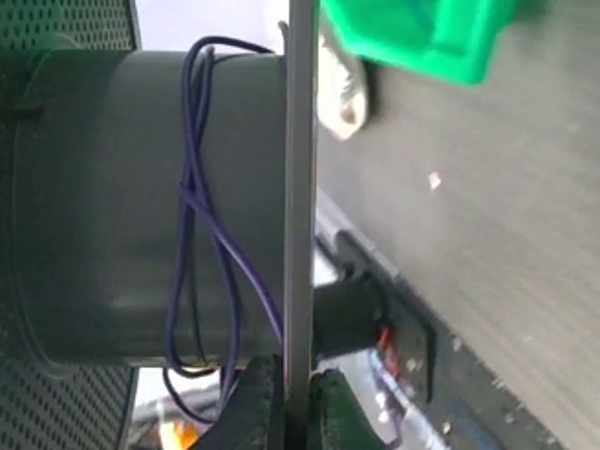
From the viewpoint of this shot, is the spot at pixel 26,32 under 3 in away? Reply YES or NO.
NO

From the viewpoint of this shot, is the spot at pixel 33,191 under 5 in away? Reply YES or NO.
NO

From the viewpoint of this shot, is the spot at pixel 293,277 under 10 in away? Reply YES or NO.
YES

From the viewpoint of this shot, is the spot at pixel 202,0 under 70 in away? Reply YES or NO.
YES

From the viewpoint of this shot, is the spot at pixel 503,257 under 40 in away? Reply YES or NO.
YES

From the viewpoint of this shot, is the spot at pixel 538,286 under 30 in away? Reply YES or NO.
YES

